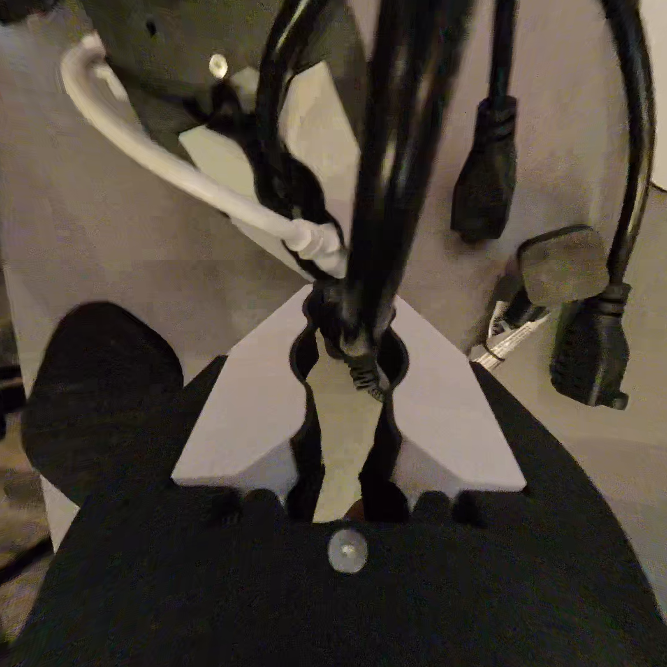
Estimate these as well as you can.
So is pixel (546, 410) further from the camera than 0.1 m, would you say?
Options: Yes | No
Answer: Yes
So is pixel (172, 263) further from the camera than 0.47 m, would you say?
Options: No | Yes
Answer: No
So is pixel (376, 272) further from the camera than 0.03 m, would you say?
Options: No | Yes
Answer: Yes
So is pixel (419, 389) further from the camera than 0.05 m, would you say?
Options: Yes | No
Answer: Yes
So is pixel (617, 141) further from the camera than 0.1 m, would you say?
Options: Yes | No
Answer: Yes
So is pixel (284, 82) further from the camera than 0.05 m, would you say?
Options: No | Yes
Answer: Yes
